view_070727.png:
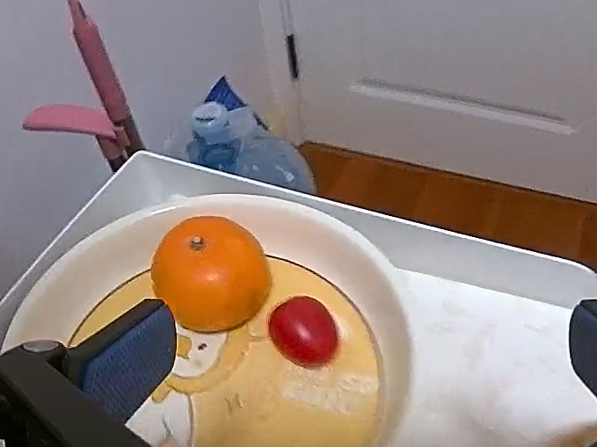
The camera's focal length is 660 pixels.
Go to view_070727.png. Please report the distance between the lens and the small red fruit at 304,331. Approximately 0.295m
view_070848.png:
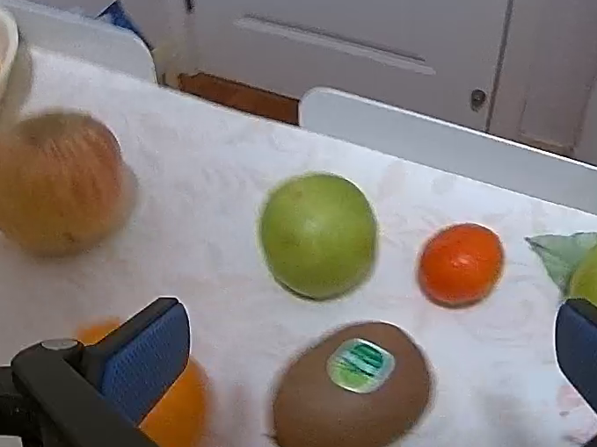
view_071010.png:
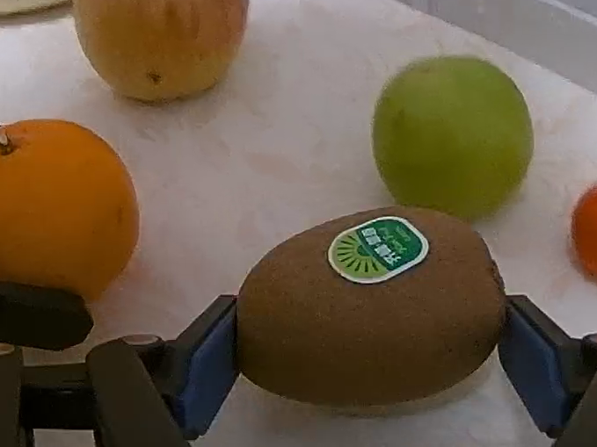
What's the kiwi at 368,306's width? Approximately 0.054m
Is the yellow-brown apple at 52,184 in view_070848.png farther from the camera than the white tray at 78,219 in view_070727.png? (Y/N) N
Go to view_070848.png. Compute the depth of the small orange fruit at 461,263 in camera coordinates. Approximately 0.280m
